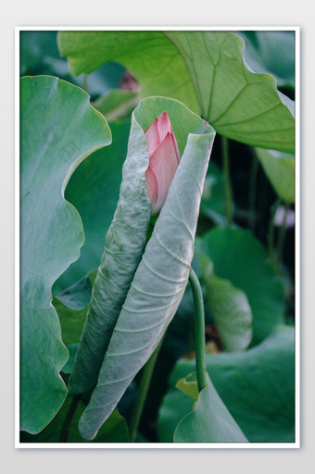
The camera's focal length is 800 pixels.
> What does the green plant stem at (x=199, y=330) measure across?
about 1.0 cm
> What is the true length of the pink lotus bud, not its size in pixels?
about 10.0 cm
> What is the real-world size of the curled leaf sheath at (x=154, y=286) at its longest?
about 32.4 cm
